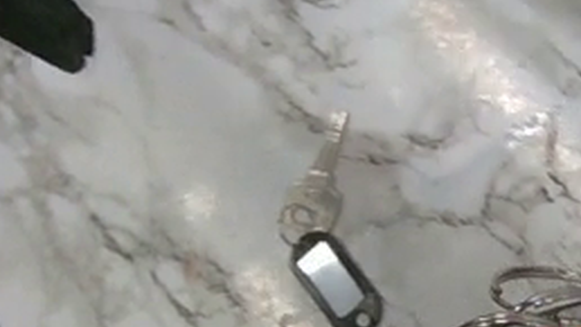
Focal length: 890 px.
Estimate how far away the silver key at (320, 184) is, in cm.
37.1
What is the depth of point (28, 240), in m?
0.400
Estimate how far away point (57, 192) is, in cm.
39.9
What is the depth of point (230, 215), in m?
0.376
